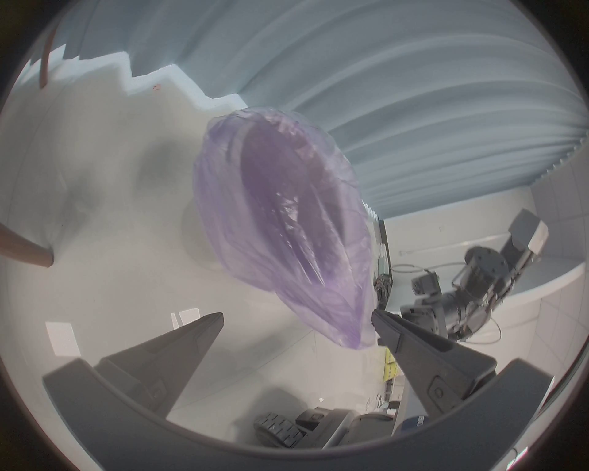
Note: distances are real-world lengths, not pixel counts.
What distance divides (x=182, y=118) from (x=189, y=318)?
44.9 centimetres

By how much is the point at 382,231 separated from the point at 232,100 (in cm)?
257.9

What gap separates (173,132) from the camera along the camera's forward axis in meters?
0.262

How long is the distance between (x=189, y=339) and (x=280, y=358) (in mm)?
444

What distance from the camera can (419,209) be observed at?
1.864 m

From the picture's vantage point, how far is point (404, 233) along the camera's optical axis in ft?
7.045

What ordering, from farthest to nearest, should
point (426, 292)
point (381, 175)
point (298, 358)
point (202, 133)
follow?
point (381, 175) → point (298, 358) → point (202, 133) → point (426, 292)

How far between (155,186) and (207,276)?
0.677ft

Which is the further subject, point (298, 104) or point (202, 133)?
point (298, 104)

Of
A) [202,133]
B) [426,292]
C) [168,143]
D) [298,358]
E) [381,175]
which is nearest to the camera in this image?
[426,292]

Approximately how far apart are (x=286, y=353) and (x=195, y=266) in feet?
1.179

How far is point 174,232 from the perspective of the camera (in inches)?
10.05

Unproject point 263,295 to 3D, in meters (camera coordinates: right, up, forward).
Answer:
(-0.081, -0.155, 0.393)

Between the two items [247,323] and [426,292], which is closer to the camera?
[426,292]

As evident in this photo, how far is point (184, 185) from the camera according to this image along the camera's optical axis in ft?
0.923

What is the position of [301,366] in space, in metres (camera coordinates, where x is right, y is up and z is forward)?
(0.024, -0.437, 0.438)

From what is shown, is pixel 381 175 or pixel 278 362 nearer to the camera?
pixel 278 362

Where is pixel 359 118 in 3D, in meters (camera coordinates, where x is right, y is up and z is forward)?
(0.261, 0.472, 0.519)

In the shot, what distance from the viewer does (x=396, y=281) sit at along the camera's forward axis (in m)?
2.196

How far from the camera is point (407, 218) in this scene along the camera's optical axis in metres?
2.099

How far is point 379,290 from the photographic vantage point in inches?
57.90

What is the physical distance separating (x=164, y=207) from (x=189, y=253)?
101mm

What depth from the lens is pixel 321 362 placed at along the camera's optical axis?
1.735 feet
